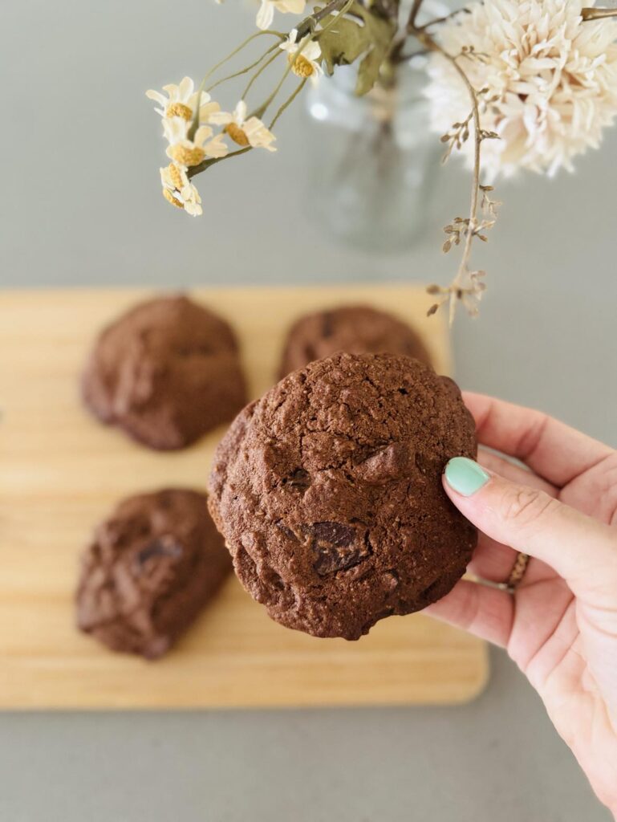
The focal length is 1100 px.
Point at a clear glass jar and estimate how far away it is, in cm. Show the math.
Location: (371, 159)
Edges: (351, 67), (375, 250)
Span in pixels = √((375 - 351)² + (250 - 67)²) = 185 px
Real span ≈ 9.4 cm
Depth = focal length · real span / span in pixels = 1100 · 9.4 / 185 = 55.9 cm
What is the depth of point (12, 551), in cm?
52.0
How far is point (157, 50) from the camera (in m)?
0.632
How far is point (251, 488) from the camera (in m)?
0.368
